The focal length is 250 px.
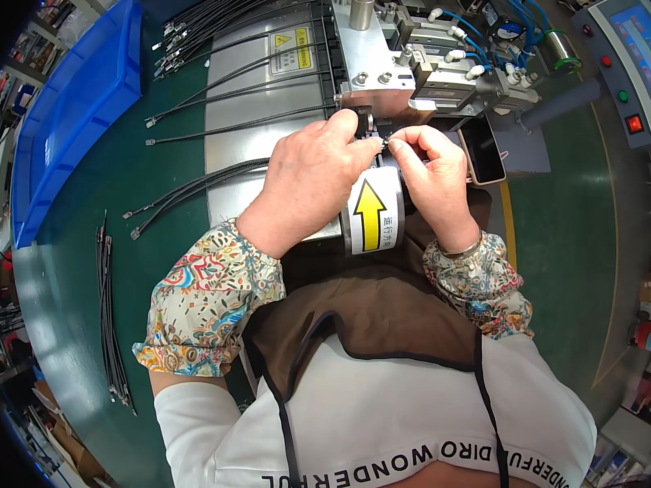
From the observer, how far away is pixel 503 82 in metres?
0.211

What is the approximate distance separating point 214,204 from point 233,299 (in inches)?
4.65

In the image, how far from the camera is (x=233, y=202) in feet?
0.877

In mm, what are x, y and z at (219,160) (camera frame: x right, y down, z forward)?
(-125, -96, 262)

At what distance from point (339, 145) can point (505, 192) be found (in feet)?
4.288

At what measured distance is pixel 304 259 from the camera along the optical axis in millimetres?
518

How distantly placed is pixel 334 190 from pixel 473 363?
0.187 m

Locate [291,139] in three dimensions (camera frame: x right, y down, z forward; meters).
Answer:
(-0.028, -0.082, 0.185)

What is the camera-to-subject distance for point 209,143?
0.854 ft

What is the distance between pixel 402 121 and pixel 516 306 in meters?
0.269

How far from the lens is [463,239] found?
0.225 meters

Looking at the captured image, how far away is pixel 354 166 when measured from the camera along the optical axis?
0.182 metres

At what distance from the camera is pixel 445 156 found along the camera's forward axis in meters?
0.201

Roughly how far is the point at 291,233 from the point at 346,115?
10.7cm

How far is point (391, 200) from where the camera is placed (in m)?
0.240

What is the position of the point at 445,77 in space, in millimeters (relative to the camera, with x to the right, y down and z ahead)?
(131, -188, 210)

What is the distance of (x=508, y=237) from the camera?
1079mm

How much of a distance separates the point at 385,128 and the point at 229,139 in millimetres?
182
